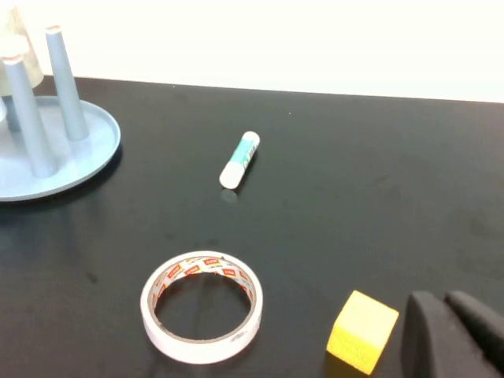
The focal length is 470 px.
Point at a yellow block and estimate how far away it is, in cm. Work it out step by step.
Position in the image: (365, 323)
Opposite edges: (346, 362), (376, 301)
Span in the image = sqrt((376 - 346)^2 + (362 - 301)^2) = 68 px
Real span ≈ 4.9 cm
Depth = focal length * real span / span in the image = 470 * 4.9 / 68 = 33.9 cm
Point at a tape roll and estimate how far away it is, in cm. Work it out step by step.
Position in the image: (187, 350)
Opposite edges: (140, 307), (261, 307)
Span in the image = 261 - 140 = 121 px
Real span ≈ 9.1 cm
Depth = focal length * real span / span in the image = 470 * 9.1 / 121 = 35.3 cm
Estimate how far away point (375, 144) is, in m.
0.579
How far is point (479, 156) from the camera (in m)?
0.569
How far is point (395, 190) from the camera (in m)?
0.513
